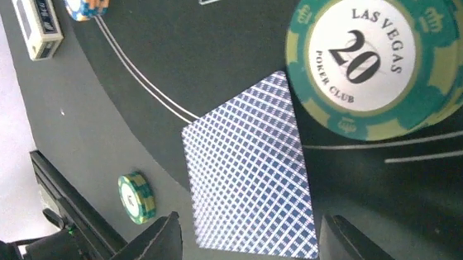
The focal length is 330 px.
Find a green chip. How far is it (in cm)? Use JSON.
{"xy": [372, 44], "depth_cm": 6.8}
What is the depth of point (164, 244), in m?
0.075
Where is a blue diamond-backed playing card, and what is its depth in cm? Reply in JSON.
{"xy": [250, 199], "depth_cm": 13.7}
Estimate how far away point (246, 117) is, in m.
0.133
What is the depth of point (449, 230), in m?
0.087
